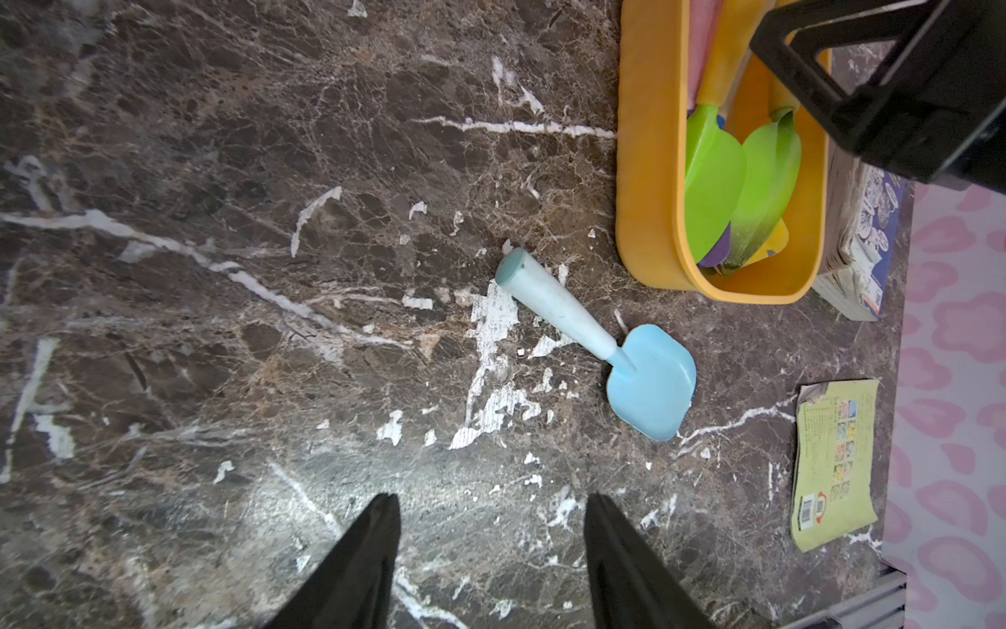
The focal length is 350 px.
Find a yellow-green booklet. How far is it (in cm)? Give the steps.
Location: (833, 505)
Opposite edges: (833, 539), (835, 382)
Size in the image = √((835 − 833)² + (539 − 382)²) = 157 px
True size ≈ 17.9 cm
Distance from the camera = focal length × true size / size in the image = 350 × 17.9 / 157 = 39.9 cm
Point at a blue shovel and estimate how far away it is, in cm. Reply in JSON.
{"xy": [651, 381], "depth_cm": 27.0}
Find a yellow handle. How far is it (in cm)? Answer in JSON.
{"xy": [731, 27], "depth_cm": 22.8}
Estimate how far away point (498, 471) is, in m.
0.232
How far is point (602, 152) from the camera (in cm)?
26.1
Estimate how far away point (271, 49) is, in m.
0.174
